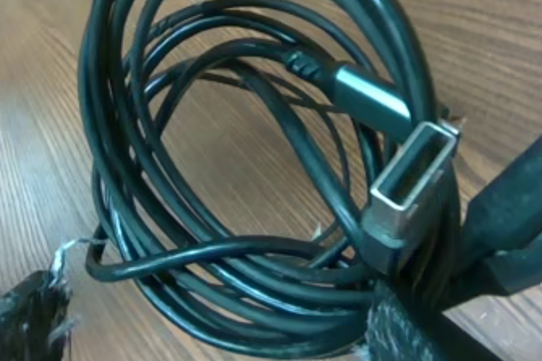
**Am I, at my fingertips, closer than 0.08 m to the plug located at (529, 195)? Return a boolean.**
true

